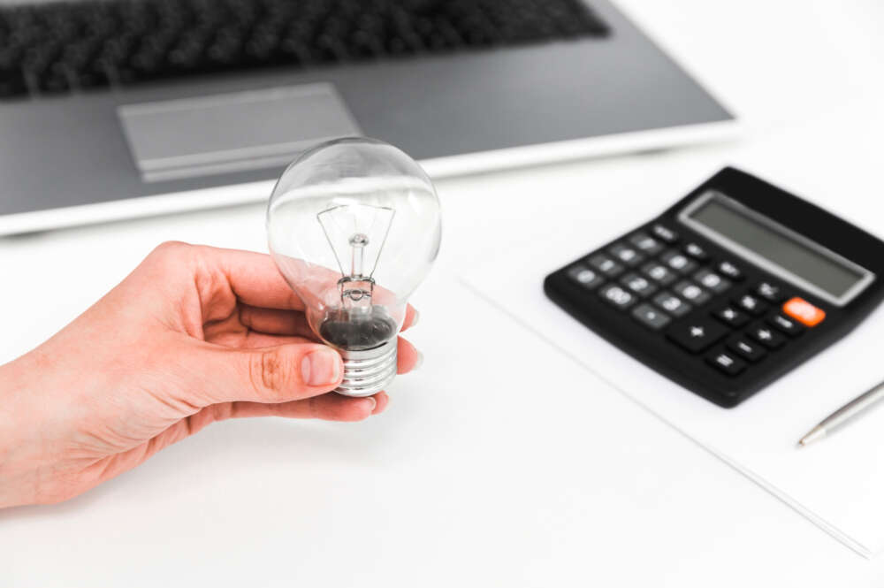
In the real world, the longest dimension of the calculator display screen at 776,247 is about 7.3cm.
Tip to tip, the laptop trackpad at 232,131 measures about 9.5cm.
